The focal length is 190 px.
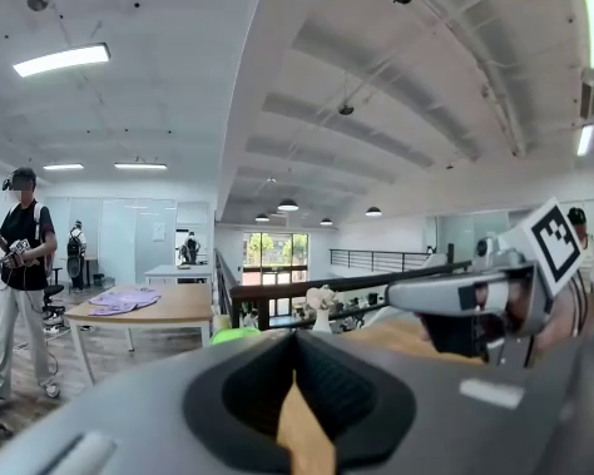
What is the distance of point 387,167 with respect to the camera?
18.378 ft

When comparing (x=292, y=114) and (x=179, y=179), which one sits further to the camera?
(x=179, y=179)

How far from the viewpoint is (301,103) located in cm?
296.2

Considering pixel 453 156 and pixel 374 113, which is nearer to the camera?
pixel 374 113

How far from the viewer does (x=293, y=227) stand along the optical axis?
663.4 centimetres

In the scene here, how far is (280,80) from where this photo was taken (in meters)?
2.395

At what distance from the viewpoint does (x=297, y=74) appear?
2.277 m

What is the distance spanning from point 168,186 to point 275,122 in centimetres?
325.9

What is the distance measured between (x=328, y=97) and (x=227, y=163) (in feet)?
7.188

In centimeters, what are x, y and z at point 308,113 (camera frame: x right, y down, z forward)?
(24.2, -235.2, 320.5)

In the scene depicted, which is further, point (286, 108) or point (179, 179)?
point (179, 179)

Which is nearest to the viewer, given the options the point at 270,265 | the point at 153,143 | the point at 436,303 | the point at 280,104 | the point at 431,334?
the point at 436,303

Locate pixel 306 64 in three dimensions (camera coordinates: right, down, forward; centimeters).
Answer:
(15.5, -240.0, 207.6)

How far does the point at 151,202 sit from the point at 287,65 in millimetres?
4485

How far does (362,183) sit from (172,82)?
6333 millimetres

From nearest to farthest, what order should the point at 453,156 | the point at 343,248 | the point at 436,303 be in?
the point at 436,303 → the point at 453,156 → the point at 343,248

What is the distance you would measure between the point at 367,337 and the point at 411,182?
6.346 meters

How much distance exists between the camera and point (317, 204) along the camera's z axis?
22.848ft

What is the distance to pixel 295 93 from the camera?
269.9 centimetres

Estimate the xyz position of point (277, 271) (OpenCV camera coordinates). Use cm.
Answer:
(-67.4, 118.9, 652.7)

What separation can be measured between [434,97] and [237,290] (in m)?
3.937

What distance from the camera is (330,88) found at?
255.9 cm

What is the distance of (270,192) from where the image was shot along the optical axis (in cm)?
628.6
